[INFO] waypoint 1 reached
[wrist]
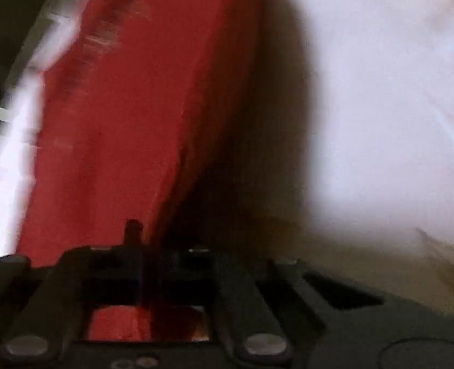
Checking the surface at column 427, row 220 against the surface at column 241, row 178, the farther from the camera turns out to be the surface at column 241, row 178.
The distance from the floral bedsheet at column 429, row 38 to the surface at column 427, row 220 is 6 cm.
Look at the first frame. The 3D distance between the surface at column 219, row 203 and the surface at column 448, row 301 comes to 11 cm.
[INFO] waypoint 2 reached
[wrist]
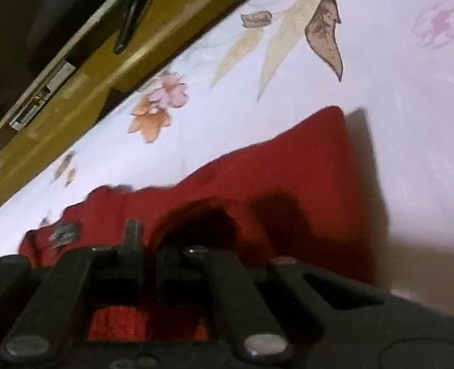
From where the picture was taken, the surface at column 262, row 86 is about 22 cm away.
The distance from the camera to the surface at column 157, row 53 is 62 cm.
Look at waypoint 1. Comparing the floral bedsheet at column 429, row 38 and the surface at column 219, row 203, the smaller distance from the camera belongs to the floral bedsheet at column 429, row 38.
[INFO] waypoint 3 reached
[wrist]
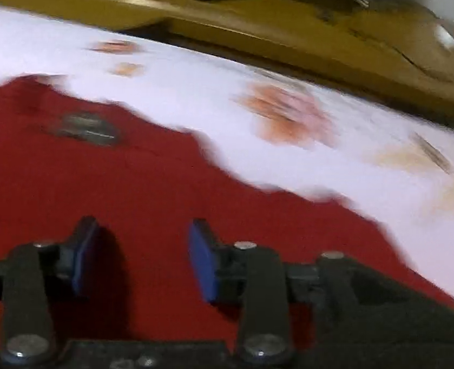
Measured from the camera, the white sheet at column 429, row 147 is 26 cm away.
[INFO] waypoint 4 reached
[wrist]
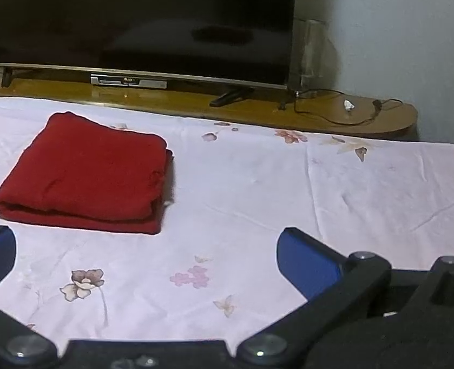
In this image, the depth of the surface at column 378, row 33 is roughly 135 cm.
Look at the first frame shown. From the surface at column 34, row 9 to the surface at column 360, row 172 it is 126 cm.
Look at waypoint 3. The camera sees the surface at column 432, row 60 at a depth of 61 cm.
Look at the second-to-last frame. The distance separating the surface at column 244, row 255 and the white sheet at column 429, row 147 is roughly 22 cm.
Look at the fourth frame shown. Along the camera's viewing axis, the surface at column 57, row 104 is 83 cm out.
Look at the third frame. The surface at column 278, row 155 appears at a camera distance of 23 cm.
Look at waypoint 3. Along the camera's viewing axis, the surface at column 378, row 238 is 19 cm out.
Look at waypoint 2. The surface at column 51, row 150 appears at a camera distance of 75 cm.
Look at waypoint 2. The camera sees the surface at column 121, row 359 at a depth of 6 cm.
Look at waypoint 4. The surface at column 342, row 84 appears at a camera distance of 146 cm.
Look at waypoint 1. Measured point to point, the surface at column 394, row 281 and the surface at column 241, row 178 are 8 cm apart.
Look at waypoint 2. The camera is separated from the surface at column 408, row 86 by 16 cm.
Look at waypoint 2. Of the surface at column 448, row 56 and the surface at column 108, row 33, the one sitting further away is the surface at column 108, row 33.
